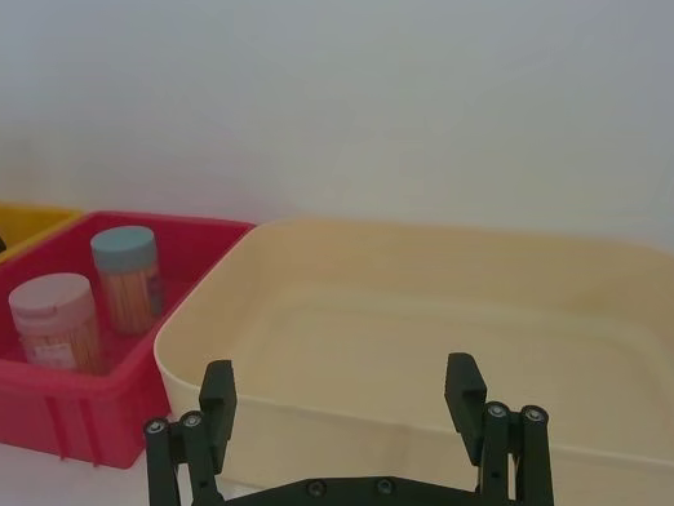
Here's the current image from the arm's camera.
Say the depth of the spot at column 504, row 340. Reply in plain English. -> The image puts the spot at column 504, row 340 at a depth of 0.430 metres.
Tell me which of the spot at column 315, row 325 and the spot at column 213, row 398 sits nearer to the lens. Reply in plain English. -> The spot at column 315, row 325 and the spot at column 213, row 398 differ in depth, and the closer of them is the spot at column 213, row 398.
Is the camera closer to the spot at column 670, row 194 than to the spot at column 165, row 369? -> no
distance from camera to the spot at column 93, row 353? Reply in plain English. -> The range from the camera to the spot at column 93, row 353 is 0.345 metres.
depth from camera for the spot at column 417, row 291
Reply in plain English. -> The camera depth at the spot at column 417, row 291 is 0.472 metres.
